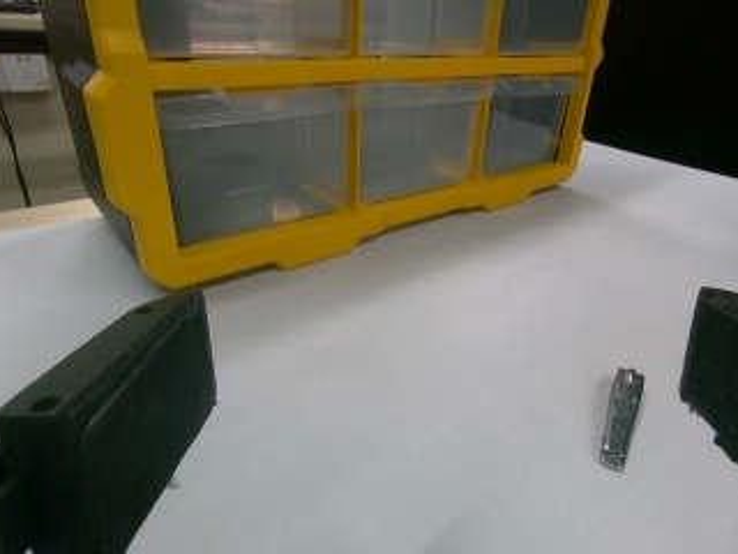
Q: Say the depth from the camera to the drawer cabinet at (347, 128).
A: 313mm.
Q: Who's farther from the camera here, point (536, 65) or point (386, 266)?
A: Point (536, 65).
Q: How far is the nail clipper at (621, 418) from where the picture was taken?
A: 199mm.
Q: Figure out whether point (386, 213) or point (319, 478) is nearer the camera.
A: Point (319, 478).
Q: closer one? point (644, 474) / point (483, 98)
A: Point (644, 474).
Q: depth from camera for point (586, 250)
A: 358mm.
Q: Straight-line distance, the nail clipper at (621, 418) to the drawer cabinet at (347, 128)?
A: 223mm.
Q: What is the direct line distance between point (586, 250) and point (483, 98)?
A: 135mm.
